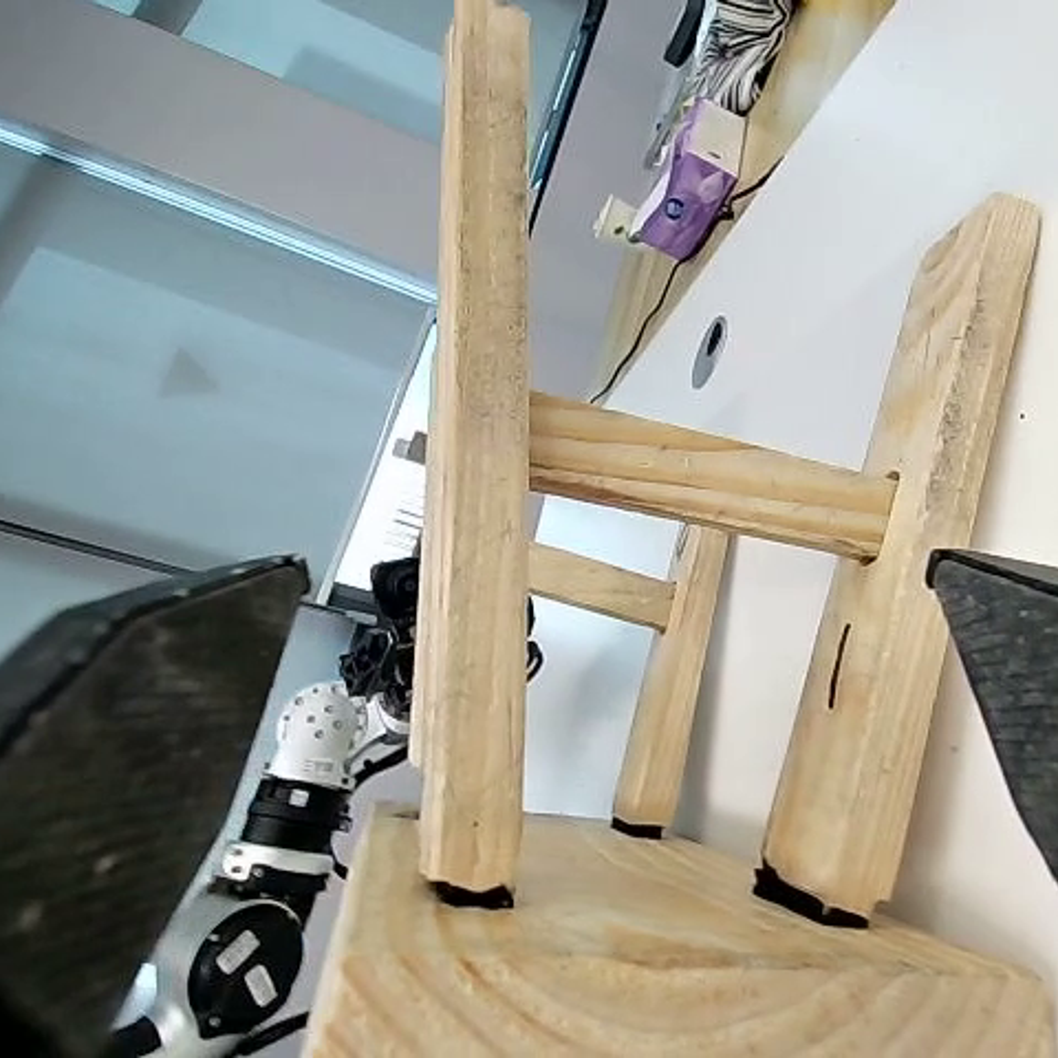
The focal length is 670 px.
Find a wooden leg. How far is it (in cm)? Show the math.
Position in the image: (651, 776)
Edge pixels: (644, 675), (698, 687)
Size in the image = sqrt((698 - 644)**2 + (687 - 675)**2) = 55 px
Physical size ~ 2.6 cm
Distance from the camera = focal length * physical size / size in the image = 670 * 2.6 / 55 = 31.7 cm
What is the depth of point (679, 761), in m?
0.306
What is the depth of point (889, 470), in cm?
20.3
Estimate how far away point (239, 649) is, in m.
0.081
